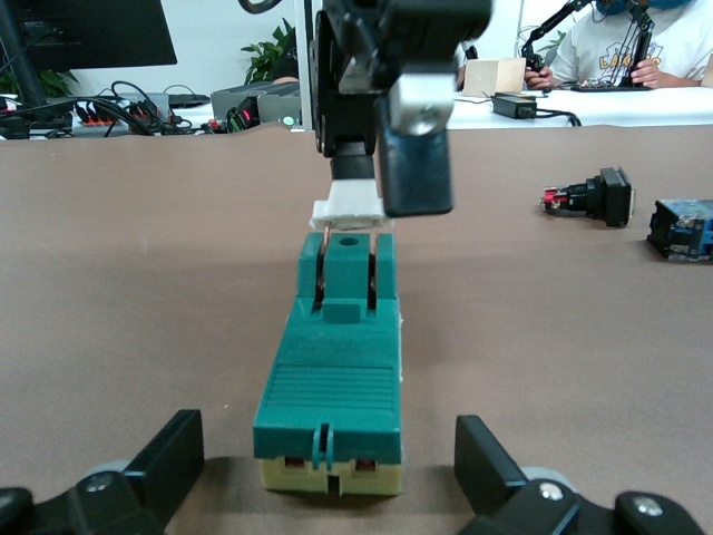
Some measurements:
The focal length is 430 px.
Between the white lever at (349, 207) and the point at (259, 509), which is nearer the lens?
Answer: point at (259, 509)
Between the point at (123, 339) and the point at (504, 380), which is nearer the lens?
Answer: point at (504, 380)
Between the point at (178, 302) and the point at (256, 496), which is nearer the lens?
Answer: point at (256, 496)
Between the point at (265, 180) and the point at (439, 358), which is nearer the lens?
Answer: point at (439, 358)
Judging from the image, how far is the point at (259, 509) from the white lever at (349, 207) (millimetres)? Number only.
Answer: 132
